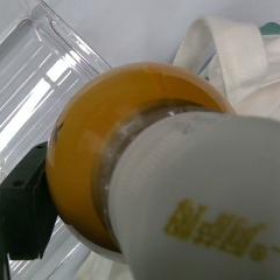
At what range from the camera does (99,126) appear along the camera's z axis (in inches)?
3.10

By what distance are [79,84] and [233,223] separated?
0.686 ft

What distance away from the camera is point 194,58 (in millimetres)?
229

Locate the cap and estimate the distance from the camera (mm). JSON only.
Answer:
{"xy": [229, 204], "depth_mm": 48}

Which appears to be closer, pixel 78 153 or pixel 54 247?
pixel 78 153

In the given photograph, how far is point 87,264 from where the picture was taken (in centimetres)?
24.8

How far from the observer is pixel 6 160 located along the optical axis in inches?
8.77

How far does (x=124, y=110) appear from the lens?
7.9 centimetres

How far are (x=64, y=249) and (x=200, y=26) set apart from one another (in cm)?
23.9

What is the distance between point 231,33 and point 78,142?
11.7cm

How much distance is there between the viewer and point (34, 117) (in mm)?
225

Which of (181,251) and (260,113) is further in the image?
(260,113)

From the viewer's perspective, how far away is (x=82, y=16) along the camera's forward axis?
0.227 m

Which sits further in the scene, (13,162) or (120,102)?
(13,162)

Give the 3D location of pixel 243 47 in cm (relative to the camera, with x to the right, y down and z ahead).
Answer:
(5.7, -5.1, 14.6)

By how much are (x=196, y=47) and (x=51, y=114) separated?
0.142 m

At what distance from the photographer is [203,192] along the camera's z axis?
1.89 inches

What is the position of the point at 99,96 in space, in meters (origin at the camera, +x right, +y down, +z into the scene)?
(-0.013, -0.014, 0.082)
